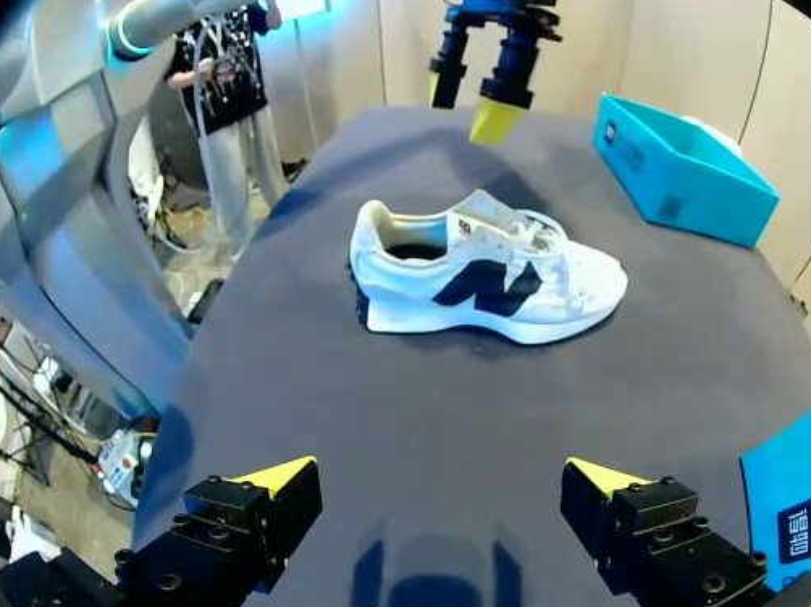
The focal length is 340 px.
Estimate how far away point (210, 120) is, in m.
0.937
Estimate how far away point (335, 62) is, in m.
1.502
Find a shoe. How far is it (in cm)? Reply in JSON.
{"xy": [496, 267], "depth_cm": 29.0}
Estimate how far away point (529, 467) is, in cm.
26.5
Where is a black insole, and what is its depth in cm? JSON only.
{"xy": [417, 249], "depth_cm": 34.4}
